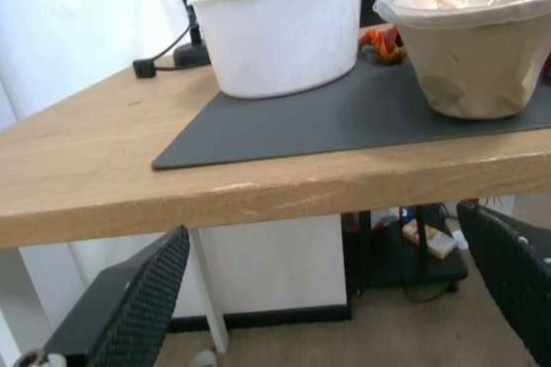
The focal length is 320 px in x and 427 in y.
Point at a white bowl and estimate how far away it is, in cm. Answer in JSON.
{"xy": [281, 36], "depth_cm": 33.2}
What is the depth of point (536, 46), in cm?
19.2
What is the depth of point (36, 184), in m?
0.284
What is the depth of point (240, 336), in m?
1.134
